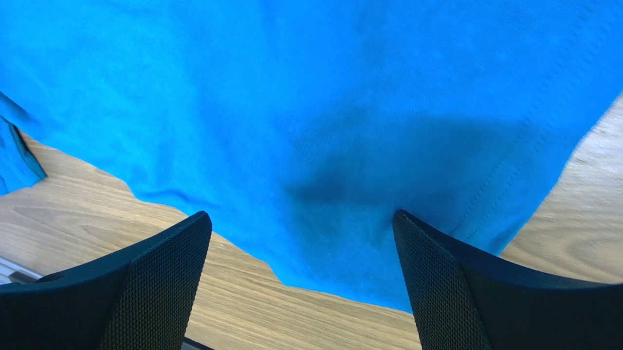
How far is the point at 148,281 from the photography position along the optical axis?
0.094 metres

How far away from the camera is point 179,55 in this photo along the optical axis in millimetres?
162

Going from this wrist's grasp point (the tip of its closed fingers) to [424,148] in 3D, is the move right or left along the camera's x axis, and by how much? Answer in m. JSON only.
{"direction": "right", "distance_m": 0.052}

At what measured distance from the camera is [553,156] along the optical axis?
11.4cm

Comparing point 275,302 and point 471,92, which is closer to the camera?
point 471,92

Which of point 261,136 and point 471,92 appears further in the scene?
point 261,136

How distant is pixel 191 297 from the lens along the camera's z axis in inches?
5.00

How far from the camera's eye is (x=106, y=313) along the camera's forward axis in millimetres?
75

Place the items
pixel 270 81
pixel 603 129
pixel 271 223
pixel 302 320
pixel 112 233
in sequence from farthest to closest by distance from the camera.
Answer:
pixel 112 233 > pixel 302 320 > pixel 271 223 > pixel 270 81 > pixel 603 129

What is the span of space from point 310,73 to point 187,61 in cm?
6.9

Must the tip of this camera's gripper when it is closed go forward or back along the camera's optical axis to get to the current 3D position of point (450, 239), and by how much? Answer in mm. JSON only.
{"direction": "back", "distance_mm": 45}

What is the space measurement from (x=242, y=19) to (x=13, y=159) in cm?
27.6

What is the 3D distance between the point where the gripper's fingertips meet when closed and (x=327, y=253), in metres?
0.039

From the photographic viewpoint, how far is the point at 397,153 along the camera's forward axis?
0.137m

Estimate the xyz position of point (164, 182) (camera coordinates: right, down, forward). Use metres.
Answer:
(-0.098, 0.004, 0.210)

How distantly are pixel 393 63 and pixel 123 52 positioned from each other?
0.151m

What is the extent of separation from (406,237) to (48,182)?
318 millimetres

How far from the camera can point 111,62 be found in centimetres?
18.4

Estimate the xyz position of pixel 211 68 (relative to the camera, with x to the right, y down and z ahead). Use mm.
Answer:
(-50, -54, 157)

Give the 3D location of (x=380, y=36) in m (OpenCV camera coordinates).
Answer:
(0.026, -0.053, 0.120)

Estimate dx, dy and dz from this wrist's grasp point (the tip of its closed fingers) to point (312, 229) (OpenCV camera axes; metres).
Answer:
(0.005, 0.009, 0.027)

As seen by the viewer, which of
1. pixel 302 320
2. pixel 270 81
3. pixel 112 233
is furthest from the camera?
pixel 112 233

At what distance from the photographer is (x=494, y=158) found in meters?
0.122

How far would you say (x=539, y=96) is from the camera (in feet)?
0.355

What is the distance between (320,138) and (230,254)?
0.388ft

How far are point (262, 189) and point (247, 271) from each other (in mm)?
78

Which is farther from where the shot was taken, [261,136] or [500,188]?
[261,136]
